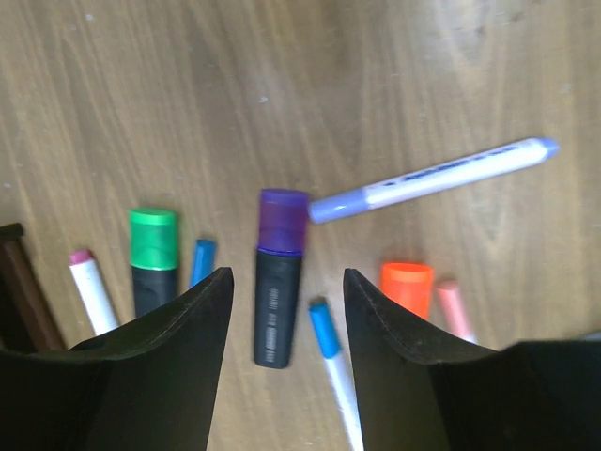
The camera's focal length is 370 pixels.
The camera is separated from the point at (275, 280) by twenty centimetres.
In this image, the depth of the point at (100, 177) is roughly twenty-two centimetres.
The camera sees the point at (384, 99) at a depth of nineteen centimetres.
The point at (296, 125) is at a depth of twenty centimetres.
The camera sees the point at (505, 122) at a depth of eighteen centimetres.
